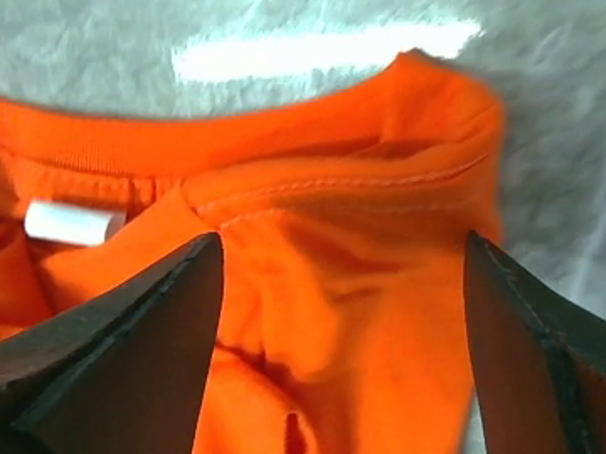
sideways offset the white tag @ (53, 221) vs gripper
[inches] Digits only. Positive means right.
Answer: -3.3
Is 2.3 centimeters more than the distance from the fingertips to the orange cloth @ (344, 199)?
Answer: yes
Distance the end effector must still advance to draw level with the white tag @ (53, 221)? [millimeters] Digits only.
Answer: 27
